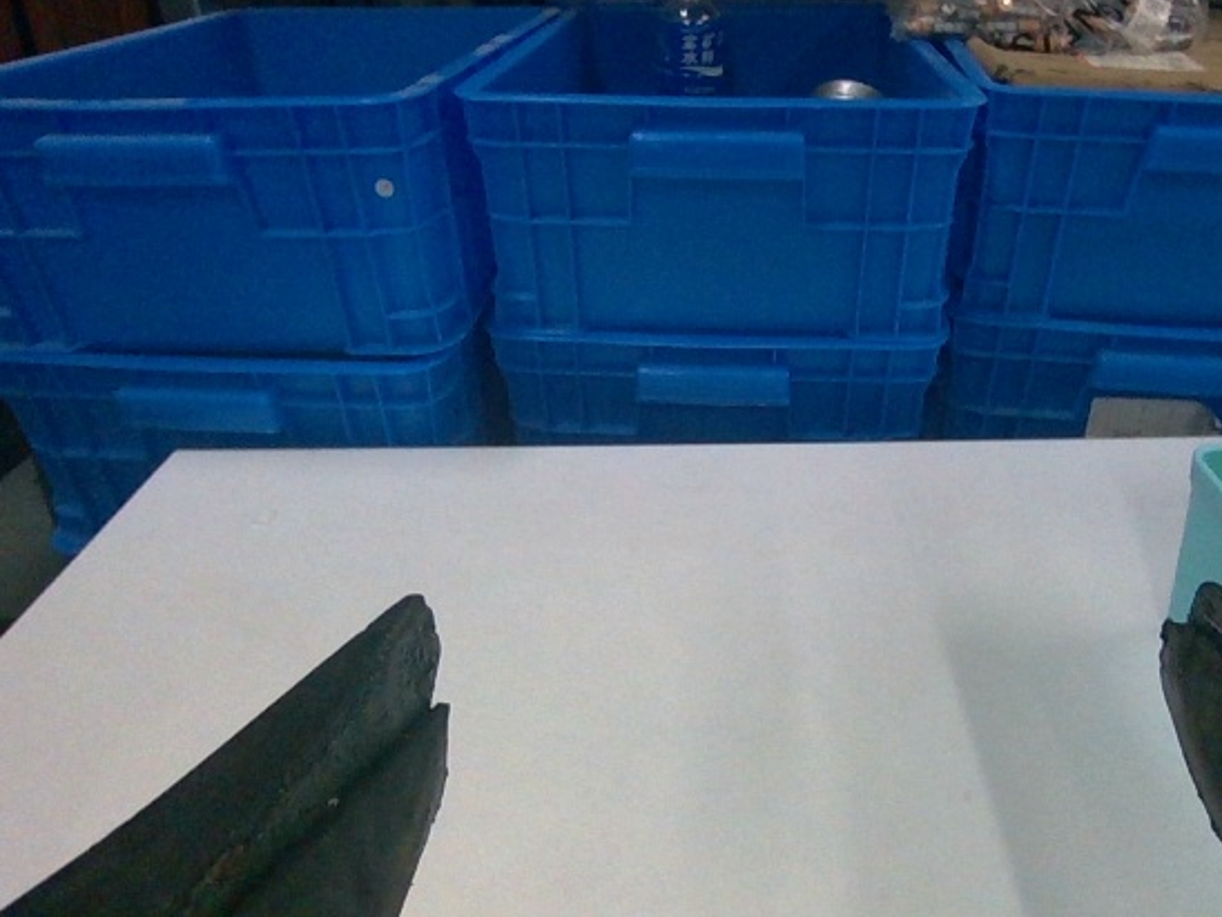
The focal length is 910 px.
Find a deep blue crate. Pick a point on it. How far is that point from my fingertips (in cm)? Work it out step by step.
Where the fingertips would meet: at (812, 609), depth ≈ 10.0 cm
Deep blue crate: at (1147, 208), depth ≈ 59.5 cm
Ahead = object depth - fingertip depth = 59.5 - 10.0 = 49.5 cm
Right of the fingertips ≈ 26.3 cm
Down from the fingertips ≈ -15.2 cm
Distance = √(ahead² + right² + down²) = √(49.5² + 26.3² + (-15.2)²) = 58.1 cm
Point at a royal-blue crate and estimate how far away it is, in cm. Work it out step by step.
Location: (765, 208)
Edge pixels: (485, 170), (957, 170)
Size in pixels = 957 - 485 = 472 px
Physical size ≈ 29.0 cm
Depth = focal length × physical size / size in pixels = 910 × 29.0 / 472 = 55.9 cm
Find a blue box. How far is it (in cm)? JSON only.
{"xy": [101, 416], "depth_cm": 59.6}
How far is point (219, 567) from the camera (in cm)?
49.0
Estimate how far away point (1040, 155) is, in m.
0.583
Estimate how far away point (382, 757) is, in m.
0.086
